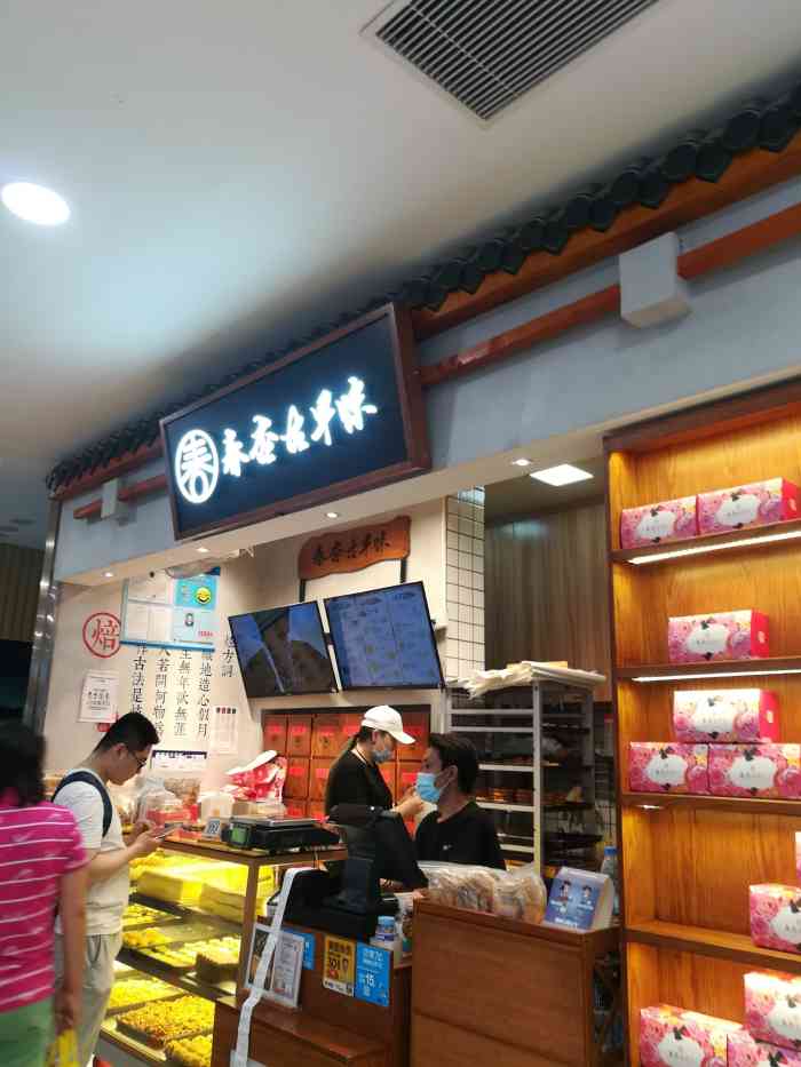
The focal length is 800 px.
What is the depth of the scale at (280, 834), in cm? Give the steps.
Edge pixels: (221, 835), (339, 837)
Real size ≈ 48.9 cm
Size in the image = sqrt((339 - 221)^2 + (837 - 835)^2) = 118 px
Depth = focal length * real size / size in the image = 800 * 48.9 / 118 = 331.5 cm
